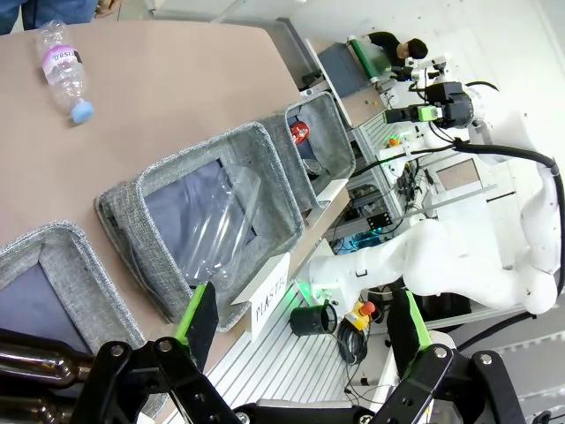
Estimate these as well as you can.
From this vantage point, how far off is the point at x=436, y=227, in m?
0.745 m
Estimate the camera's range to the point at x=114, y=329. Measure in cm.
32.1 cm
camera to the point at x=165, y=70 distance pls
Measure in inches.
21.0 in
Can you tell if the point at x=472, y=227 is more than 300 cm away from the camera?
no
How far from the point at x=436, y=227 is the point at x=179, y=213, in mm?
610 mm
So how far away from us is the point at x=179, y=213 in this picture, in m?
0.480 m
